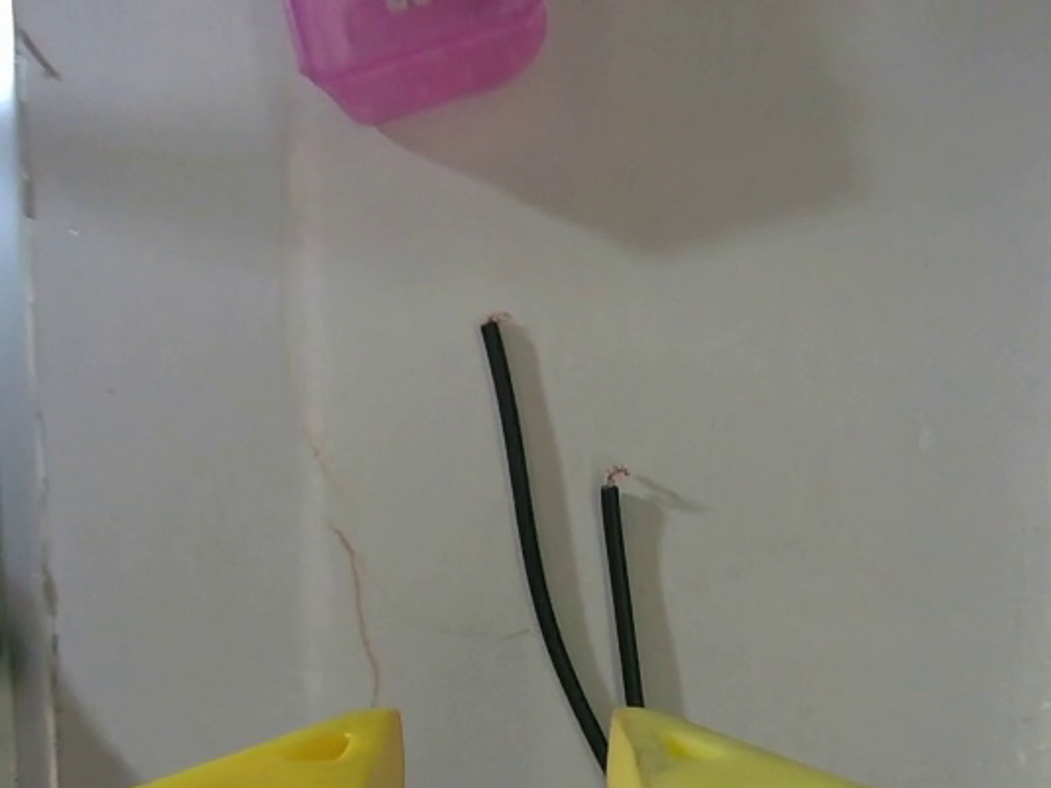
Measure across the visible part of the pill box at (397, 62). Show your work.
Actual span ≈ 3.8 cm
Edge pixels: (299, 62), (529, 62)
Apparent span = 529 − 299 = 230 px
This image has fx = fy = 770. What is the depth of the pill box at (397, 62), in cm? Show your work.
Depth = focal length × actual span / apparent span = 770 × 3.8 / 230 = 12.7 cm
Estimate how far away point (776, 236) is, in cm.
13.2
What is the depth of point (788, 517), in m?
0.135
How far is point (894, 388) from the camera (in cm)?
13.1
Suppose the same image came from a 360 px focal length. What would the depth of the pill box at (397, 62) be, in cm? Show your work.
Depth = focal length × actual span / apparent span = 360 × 3.8 / 230 = 5.9 cm
